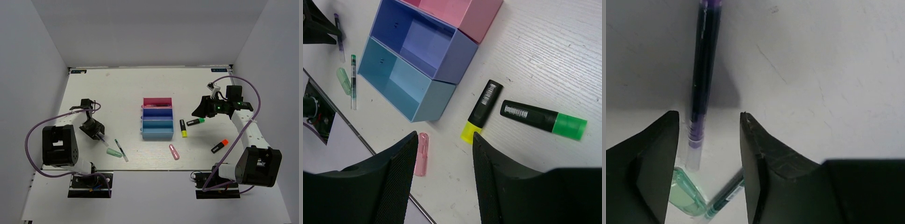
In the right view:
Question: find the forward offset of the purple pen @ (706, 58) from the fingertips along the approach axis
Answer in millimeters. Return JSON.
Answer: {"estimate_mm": 9}

